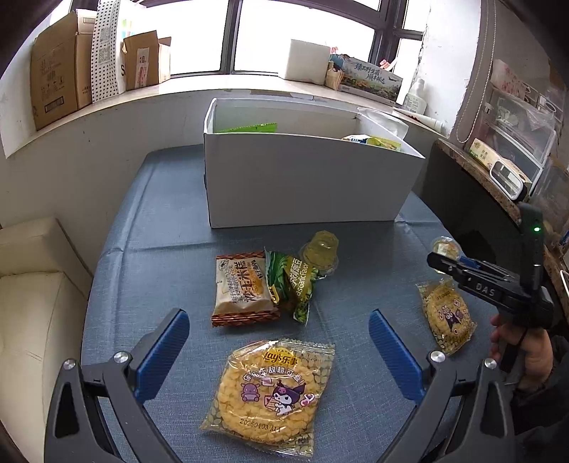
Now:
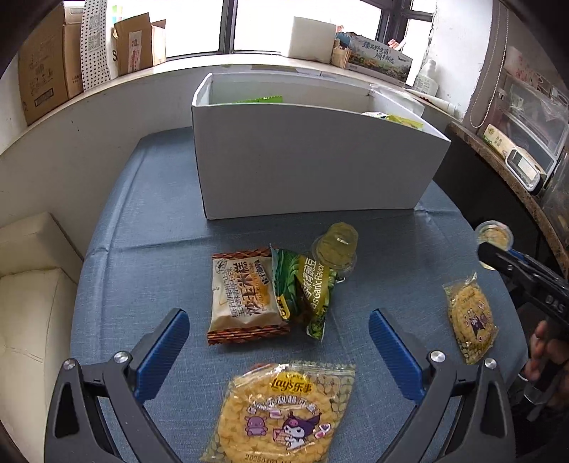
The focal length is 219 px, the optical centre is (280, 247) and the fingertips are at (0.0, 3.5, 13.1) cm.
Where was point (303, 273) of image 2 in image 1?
[290, 269]
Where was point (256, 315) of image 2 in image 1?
[252, 302]
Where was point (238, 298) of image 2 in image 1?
[238, 289]
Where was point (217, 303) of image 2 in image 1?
[220, 292]
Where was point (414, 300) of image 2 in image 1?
[391, 297]
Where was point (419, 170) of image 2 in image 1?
[396, 186]
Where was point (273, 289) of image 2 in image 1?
[266, 282]
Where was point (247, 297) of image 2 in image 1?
[245, 287]
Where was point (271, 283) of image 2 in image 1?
[265, 278]
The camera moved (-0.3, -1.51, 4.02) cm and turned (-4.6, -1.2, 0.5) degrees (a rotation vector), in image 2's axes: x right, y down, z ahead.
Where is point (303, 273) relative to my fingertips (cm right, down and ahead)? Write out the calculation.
Same point in image 1: (290, 269)
Lens distortion: small
Without the rotation = (290, 269) rotated by (4.6, 1.2, -0.5) degrees = (295, 251)
Parallax in y = 251 - 273 = -22 px
Pixels from centre = 251 - 247 = 4 px
Depth = (focal length * move down - pixels from centre * move ahead) / parallax = (219 * (-1.51) - 4 * 4.02) / (-22) = (-330.69 - 16.08) / (-22) = -346.77 / (-22) = 15.8 cm
Right of the camera = (x - centre x) * depth / focal length = (303 - 280) * 15.8 / 219 = 1.7 cm
Down from the camera = (y - centre y) * depth / focal length = (273 - 247) * 15.8 / 219 = 1.9 cm
Offset = (right, down, depth) - fingertips = (1.7, 1.9, 15.8) - (0.0, 3.5, 13.1) = (1.7, -1.6, 2.7) cm
Between the fingers? no
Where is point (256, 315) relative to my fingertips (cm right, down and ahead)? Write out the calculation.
Same point in image 1: (252, 302)
Lens distortion: small
Without the rotation = (252, 302) rotated by (4.6, 1.2, -0.5) degrees = (257, 284)
Parallax in y = 284 - 315 = -31 px
Pixels from centre = 284 - 247 = 37 px
Depth = (focal length * move down - pixels from centre * move ahead) / parallax = (219 * (-1.51) - 37 * 4.02) / (-31) = (-330.69 - 148.74) / (-31) = -479.43 / (-31) = 15.5 cm
Right of the camera ≈ -1.8 cm
Down from the camera ≈ 5.0 cm
Offset = (right, down, depth) - fingertips = (-1.8, 5.0, 15.5) - (0.0, 3.5, 13.1) = (-1.8, 1.5, 2.4) cm
Between the fingers? no
